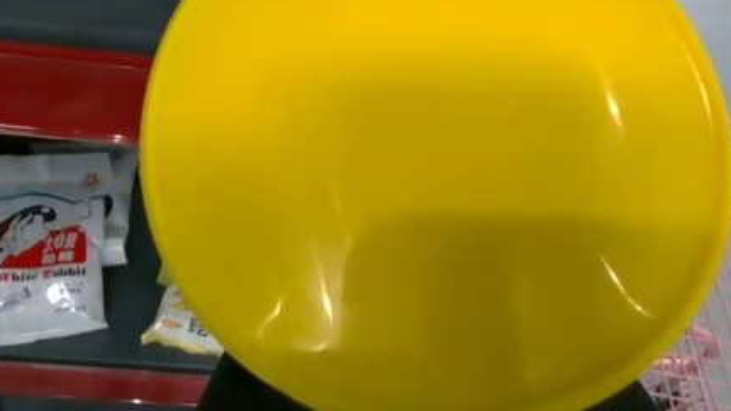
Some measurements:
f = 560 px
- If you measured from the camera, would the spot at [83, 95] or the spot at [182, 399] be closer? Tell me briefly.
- The spot at [83, 95].
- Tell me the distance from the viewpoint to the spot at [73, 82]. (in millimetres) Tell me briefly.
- 233 millimeters from the camera.
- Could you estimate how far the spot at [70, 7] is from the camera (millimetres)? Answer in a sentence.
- I'd say 244 millimeters.
